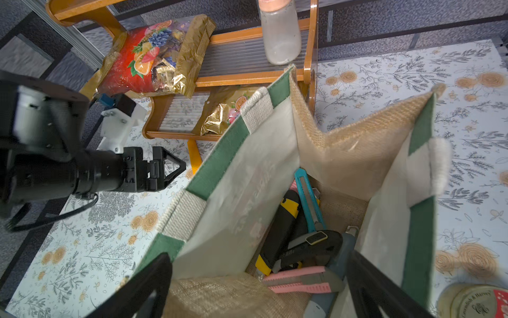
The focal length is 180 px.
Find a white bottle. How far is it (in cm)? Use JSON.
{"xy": [277, 11], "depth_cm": 26.0}
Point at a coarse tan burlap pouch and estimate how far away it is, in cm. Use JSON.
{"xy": [374, 164], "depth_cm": 21.1}
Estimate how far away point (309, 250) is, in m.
0.28
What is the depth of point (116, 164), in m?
0.26
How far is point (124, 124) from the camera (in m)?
0.28
